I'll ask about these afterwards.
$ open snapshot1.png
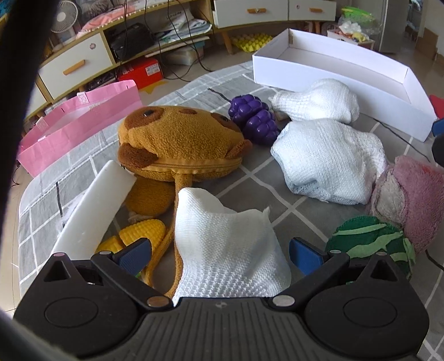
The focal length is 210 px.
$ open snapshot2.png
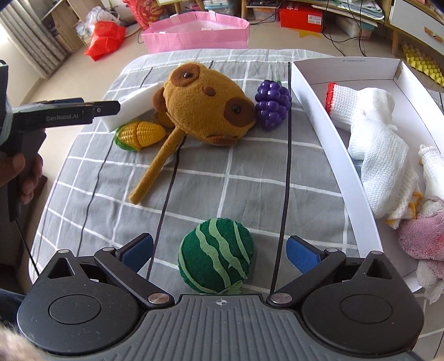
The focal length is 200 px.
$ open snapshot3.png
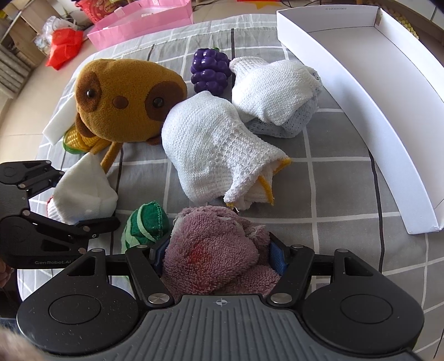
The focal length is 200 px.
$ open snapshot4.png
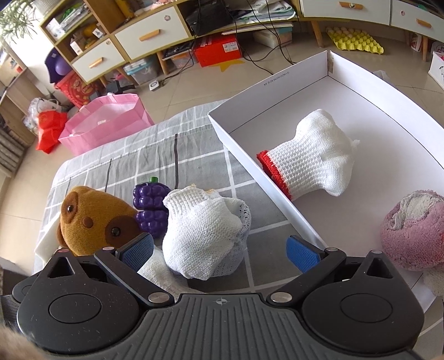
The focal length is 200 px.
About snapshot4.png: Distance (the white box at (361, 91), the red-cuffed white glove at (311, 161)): 18.8 centimetres.
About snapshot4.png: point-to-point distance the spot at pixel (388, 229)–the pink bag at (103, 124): 46.9 centimetres.
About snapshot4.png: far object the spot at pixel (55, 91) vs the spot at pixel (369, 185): The spot at pixel (55, 91).
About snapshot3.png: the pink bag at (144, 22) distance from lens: 28.6 centimetres.
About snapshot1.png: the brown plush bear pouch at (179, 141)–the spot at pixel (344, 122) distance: 14.2 centimetres.
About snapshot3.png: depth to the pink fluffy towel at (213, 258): 9.6 centimetres.
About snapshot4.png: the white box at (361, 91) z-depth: 22.9 centimetres.
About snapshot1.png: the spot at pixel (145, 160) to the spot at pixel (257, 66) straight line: 20.4 centimetres.
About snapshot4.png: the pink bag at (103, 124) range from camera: 35.4 centimetres.
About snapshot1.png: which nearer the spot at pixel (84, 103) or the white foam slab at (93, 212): The white foam slab at (93, 212).
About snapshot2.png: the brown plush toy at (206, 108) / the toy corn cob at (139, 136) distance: 10.4 centimetres.
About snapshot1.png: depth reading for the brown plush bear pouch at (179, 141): 14.6 centimetres.
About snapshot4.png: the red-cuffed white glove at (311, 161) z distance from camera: 16.3 centimetres.
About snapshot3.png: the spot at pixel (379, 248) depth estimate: 14.1 centimetres.
